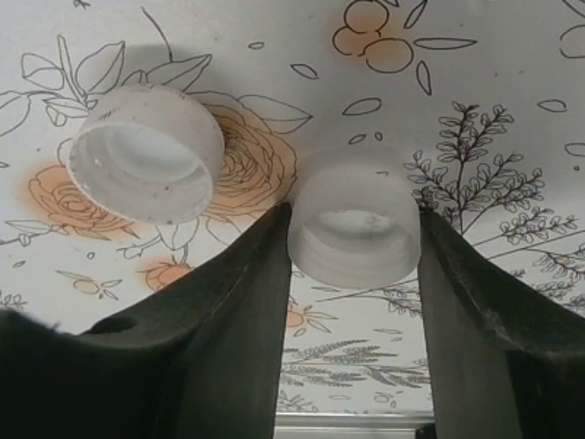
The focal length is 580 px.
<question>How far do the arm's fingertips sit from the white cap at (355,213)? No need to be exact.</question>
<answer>Something like 0.01 m.</answer>
